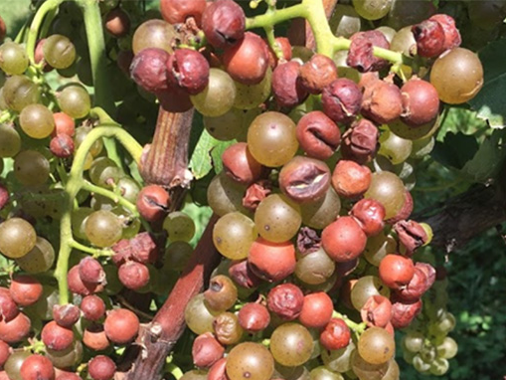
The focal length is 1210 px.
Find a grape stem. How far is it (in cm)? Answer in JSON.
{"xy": [85, 185], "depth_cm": 41.7}
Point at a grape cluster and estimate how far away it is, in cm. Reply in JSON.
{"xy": [431, 333], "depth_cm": 56.6}
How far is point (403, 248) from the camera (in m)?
0.38
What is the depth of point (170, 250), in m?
0.43
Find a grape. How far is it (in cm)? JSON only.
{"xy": [457, 76], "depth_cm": 34.5}
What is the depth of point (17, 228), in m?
0.41
